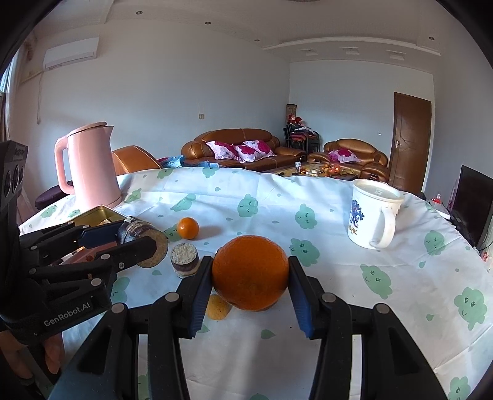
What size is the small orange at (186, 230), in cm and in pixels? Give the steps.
Actual span ≈ 3.4 cm
Endpoints: (185, 238), (190, 217)
Apparent span = √((190 − 185)² + (238 − 217)²) = 22 px
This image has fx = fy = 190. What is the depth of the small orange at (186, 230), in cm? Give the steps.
Distance = focal length × actual span ÷ apparent span = 190 × 3.4 ÷ 22 = 29.4 cm
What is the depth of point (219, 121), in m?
2.96
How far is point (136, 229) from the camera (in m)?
0.14
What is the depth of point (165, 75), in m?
2.00
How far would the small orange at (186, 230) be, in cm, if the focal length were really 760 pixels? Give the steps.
Distance = focal length × actual span ÷ apparent span = 760 × 3.4 ÷ 22 = 117.5 cm
